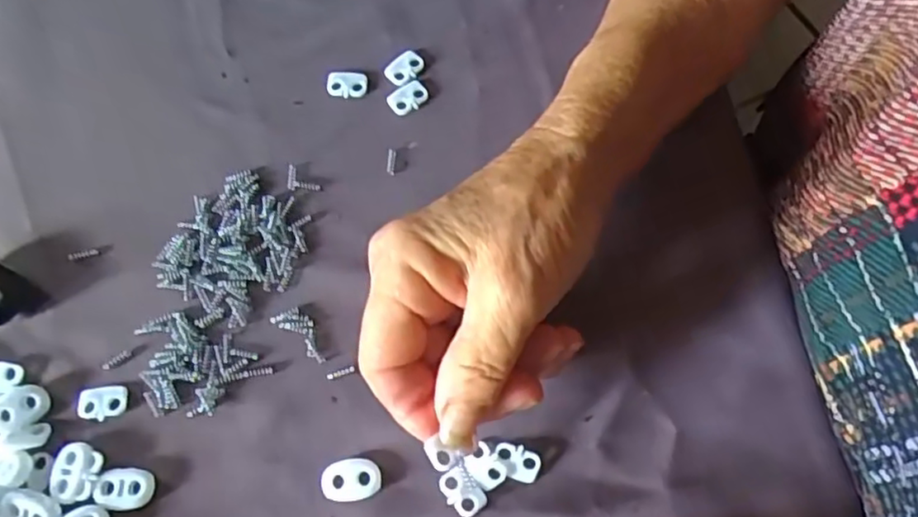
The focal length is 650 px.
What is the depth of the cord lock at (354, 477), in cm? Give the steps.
Edge pixels: (320, 479), (382, 479)
True span ≈ 2.4 cm
Span in pixels = 382 - 320 = 62 px
Depth = focal length * true span / span in pixels = 650 * 2.4 / 62 = 25.2 cm
